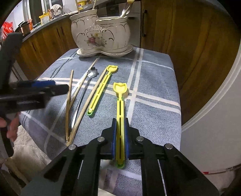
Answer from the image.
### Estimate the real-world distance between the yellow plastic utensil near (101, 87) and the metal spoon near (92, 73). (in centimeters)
around 5.8 centimeters

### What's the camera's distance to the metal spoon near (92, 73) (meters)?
around 0.205 meters

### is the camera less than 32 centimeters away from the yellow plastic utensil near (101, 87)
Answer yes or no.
yes

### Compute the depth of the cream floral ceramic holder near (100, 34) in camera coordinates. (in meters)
around 0.185 meters

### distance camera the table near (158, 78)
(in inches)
around 7.4 inches

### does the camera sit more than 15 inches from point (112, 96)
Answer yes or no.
no

